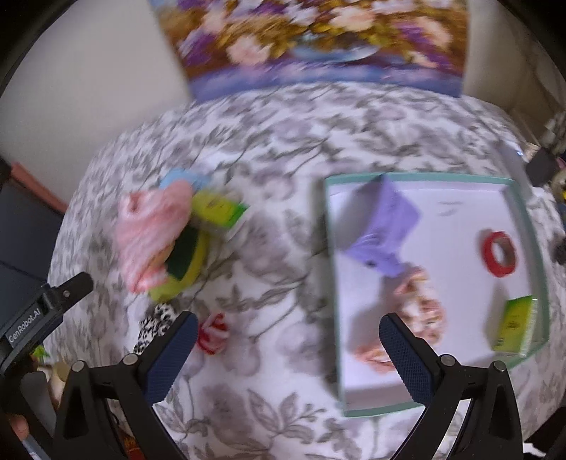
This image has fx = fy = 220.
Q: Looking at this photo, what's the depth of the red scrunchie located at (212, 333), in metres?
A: 0.194 m.
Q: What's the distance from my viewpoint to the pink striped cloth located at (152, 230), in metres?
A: 0.199 m.
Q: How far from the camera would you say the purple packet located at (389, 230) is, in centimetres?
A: 17.0 cm.
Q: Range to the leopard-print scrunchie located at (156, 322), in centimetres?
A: 19.0 cm.
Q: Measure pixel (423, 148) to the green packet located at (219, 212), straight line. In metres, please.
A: 0.286 m.
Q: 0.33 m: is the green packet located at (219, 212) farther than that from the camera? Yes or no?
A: No.
